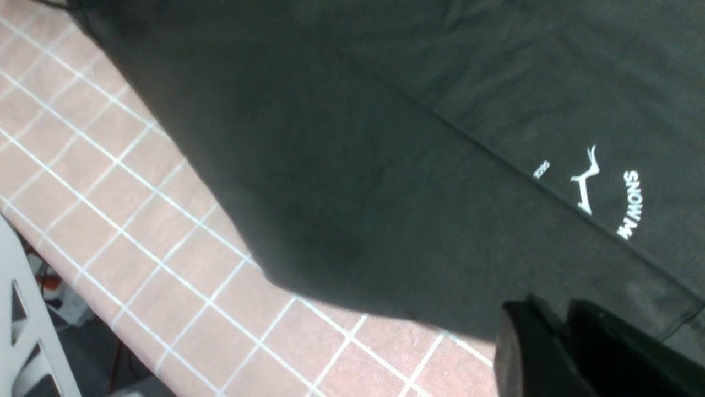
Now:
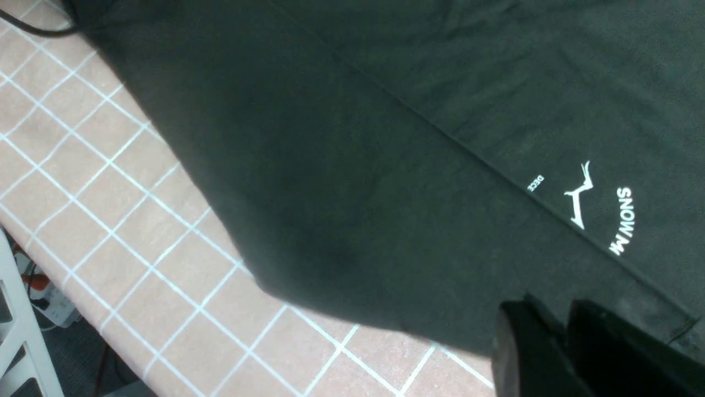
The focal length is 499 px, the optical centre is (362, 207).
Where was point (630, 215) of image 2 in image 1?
[637, 198]
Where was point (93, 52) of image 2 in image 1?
[99, 54]
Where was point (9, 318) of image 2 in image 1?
[23, 317]
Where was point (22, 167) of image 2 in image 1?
[32, 168]
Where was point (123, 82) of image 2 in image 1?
[129, 82]
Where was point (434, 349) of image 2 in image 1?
[443, 337]
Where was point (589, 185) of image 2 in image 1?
[595, 170]
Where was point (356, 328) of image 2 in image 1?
[364, 318]
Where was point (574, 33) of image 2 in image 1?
[577, 20]
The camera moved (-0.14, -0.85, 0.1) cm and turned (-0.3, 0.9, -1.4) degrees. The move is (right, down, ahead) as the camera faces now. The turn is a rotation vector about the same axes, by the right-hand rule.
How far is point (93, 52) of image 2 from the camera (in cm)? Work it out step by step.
Same point in image 1: (99, 54)
Lens distortion: small
With the camera's turn undone = (99, 54) rotated by (0.3, -0.9, 1.4) degrees = (92, 43)
Disparity in y = 43 - 52 = -9 px, too small to triangulate
Depth by eye ~ 45.0 cm
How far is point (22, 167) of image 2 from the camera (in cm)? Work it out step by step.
Same point in image 1: (32, 168)
Lens distortion: small
With the camera's turn undone = (32, 168) rotated by (0.3, -0.9, 1.4) degrees = (22, 157)
Disparity in y = 157 - 167 = -10 px
Pixels from centre = 157 - 207 = -50 px
Depth = (focal length * move down - pixels from centre * move ahead) / disparity = (499 * (-0.85) - (-50) * 0.1) / (-10) = (-424.15 - (-5)) / (-10) = -419.15 / (-10) = 41.9 cm
